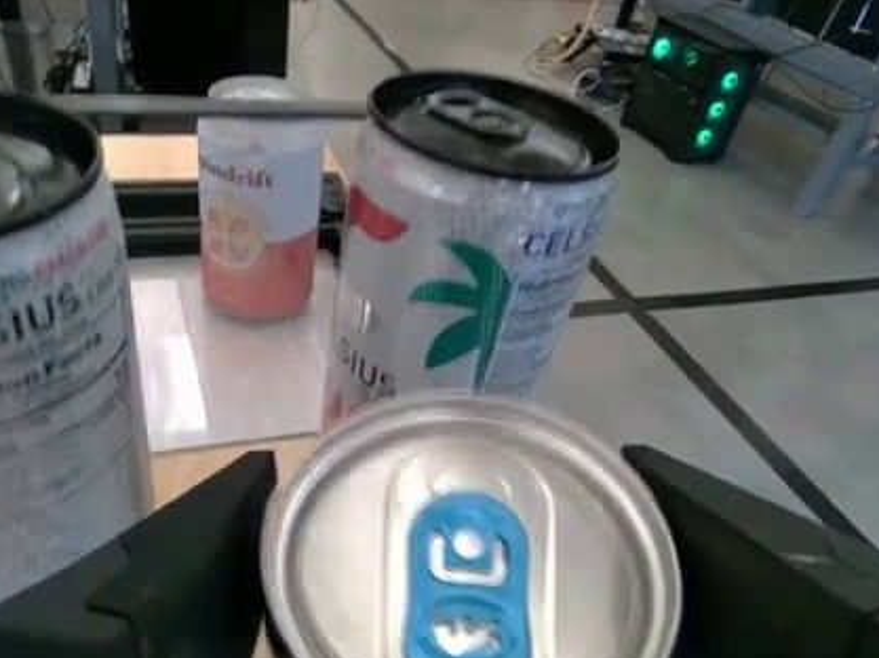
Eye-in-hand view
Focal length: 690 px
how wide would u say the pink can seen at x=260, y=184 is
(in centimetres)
For the pink can seen at x=260, y=184, the width is 6.0 cm.
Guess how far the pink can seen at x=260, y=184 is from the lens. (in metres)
Looking through the camera, the pink can seen at x=260, y=184 is about 0.339 m away.
